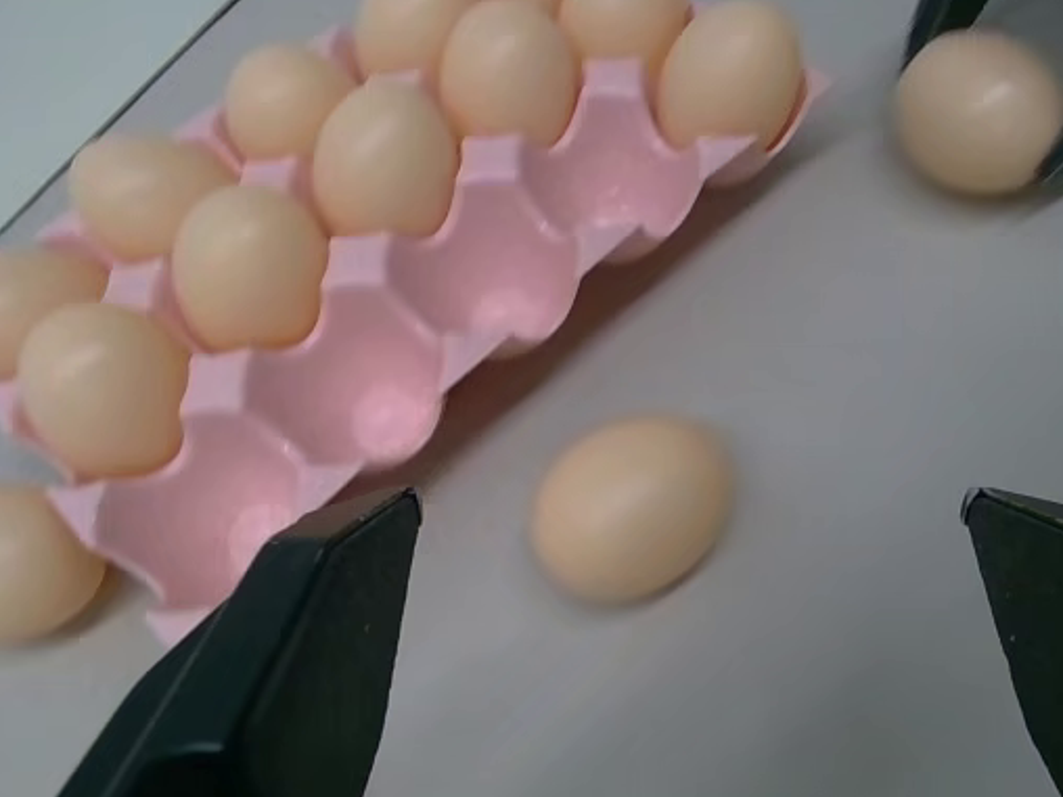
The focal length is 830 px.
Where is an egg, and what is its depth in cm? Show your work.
Position in the image: (9, 565)
Edge pixels: (27, 486), (27, 643)
Span in the image = 643 - 486 = 157 px
Real span ~ 3.7 cm
Distance = focal length * real span / span in the image = 830 * 3.7 / 157 = 19.6 cm
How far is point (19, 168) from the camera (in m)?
0.28
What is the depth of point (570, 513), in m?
0.17
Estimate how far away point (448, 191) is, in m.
0.21
